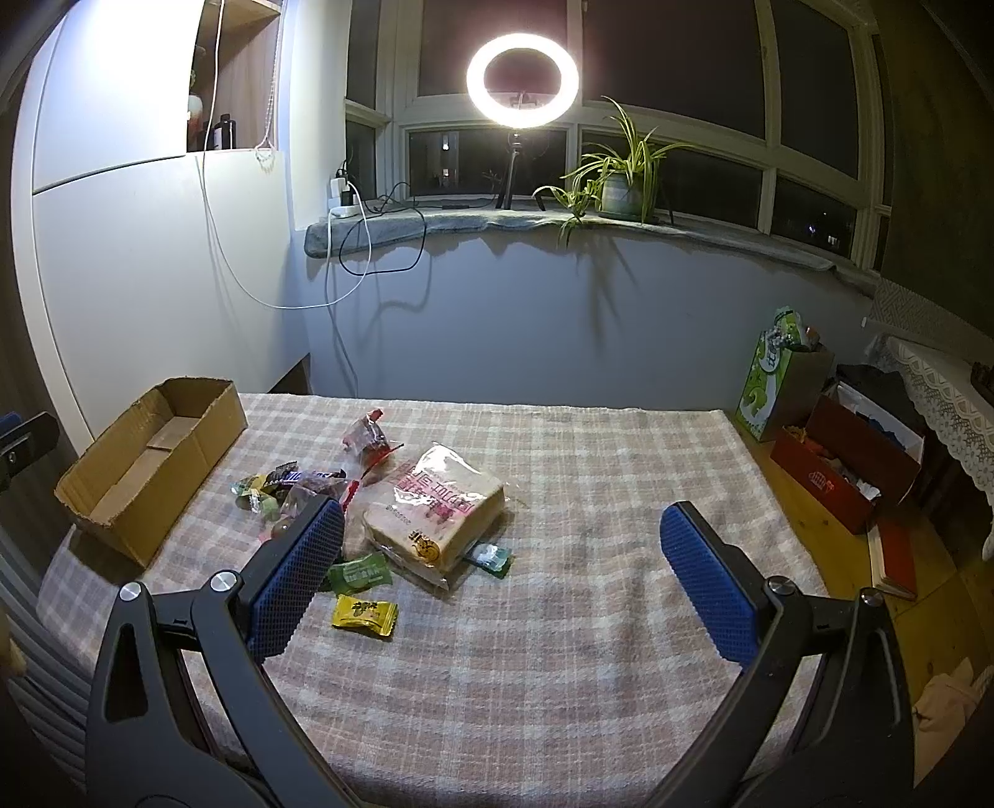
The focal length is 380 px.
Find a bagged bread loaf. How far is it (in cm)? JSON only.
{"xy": [436, 503], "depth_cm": 28.5}
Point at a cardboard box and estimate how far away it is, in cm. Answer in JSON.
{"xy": [181, 422], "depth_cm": 40.7}
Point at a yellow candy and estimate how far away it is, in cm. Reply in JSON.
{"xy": [378, 615], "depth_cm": 22.1}
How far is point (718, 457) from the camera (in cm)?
37.7
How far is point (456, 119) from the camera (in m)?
1.194
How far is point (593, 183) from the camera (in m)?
0.642
